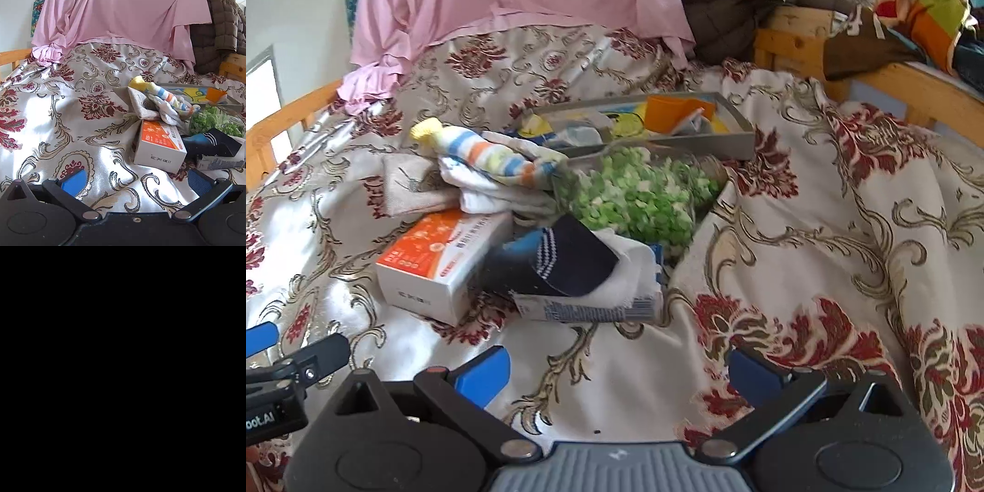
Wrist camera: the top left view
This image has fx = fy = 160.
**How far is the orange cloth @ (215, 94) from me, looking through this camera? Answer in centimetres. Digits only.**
43.5

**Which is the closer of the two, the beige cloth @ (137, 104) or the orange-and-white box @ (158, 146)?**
orange-and-white box

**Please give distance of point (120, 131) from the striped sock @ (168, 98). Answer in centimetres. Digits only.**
12.5

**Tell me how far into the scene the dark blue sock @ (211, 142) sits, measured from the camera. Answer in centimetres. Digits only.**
26.2

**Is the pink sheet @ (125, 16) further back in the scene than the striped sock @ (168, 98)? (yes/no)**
Yes

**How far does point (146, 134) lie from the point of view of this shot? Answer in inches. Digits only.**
10.1

